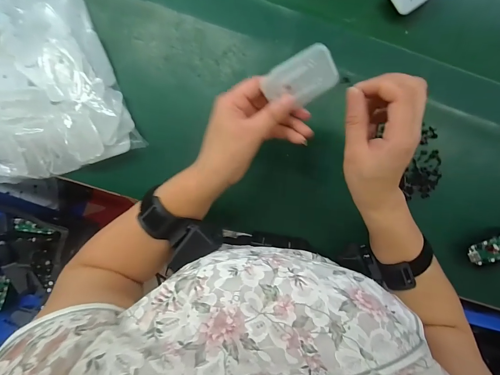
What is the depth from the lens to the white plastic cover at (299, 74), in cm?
27.3
